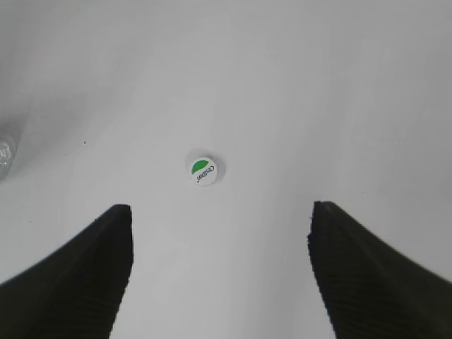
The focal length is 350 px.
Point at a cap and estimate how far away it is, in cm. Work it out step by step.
Location: (203, 170)
Endpoints: (203, 157), (203, 186)
Apparent span = 186 - 157 = 29 px
Physical span ≈ 2.9 cm
Depth = focal length × physical span / apparent span = 350 × 2.9 / 29 = 35.0 cm
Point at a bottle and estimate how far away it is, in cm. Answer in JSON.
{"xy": [4, 151], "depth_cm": 34.7}
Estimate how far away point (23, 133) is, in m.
0.359
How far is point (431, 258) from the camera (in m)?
0.362
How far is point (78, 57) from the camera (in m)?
0.370
